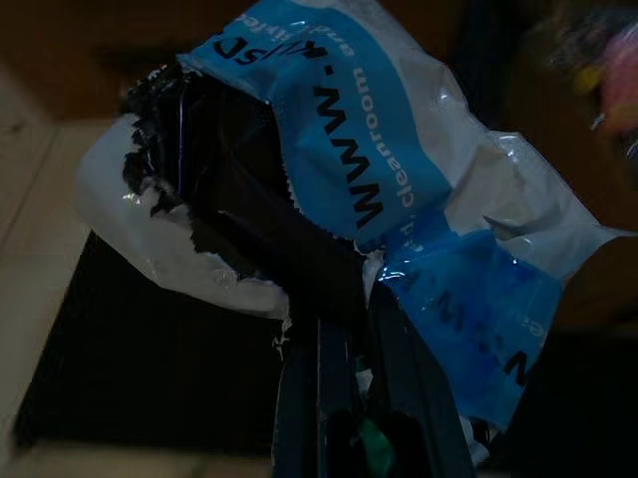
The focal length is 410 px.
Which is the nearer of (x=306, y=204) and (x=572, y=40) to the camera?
(x=306, y=204)

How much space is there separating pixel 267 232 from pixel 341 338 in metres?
0.03

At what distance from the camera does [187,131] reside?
9.4 cm

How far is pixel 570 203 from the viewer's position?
14.5 cm

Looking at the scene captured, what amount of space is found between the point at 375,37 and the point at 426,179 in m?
0.04

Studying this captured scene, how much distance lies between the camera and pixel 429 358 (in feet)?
0.26

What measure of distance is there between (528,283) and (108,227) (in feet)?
0.38

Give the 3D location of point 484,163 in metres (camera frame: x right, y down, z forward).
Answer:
(0.052, -0.021, 0.125)

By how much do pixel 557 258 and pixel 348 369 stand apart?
0.09m

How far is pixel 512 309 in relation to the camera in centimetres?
12.0

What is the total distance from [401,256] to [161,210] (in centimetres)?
6.1

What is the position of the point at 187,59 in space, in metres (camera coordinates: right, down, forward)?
(-0.032, -0.043, 0.101)

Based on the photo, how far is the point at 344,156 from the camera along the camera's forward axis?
4.06 inches

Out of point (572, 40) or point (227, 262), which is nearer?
point (227, 262)

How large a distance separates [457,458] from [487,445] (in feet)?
0.20

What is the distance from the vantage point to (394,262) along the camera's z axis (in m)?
0.11

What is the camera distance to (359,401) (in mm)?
71

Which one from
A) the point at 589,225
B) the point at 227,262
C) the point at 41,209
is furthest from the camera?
the point at 41,209

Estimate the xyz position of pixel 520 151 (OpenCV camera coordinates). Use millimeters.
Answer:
(69, -27, 137)

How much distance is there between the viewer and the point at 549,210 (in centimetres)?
13.4

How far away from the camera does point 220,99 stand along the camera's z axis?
9.8 cm

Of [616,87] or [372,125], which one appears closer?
[372,125]

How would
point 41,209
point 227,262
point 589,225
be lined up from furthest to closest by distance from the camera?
point 41,209 > point 589,225 > point 227,262
